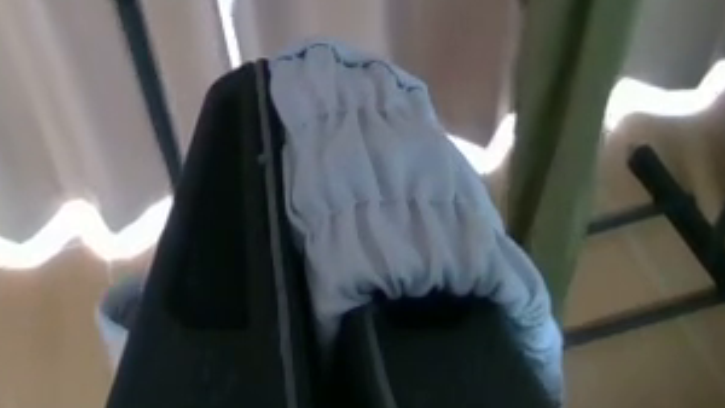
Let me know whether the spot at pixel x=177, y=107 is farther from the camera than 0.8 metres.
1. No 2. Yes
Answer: 2. Yes
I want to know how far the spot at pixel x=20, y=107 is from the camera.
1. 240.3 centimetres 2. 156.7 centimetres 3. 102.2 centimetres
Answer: 3. 102.2 centimetres
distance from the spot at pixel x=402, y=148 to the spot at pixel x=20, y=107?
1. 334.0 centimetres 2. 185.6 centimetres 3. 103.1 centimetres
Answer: 3. 103.1 centimetres
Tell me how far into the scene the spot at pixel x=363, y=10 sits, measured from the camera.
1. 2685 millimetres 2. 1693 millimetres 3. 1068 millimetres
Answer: 3. 1068 millimetres
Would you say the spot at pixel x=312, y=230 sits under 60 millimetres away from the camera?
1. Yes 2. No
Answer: 2. No
